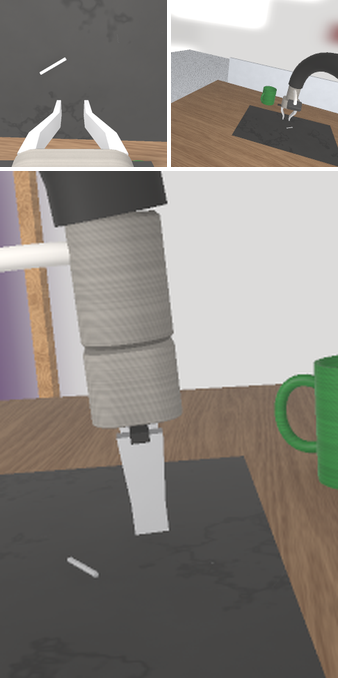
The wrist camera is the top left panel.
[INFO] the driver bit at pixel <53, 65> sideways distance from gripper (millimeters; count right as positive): -21
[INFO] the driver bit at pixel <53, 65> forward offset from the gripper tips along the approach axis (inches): 0.5
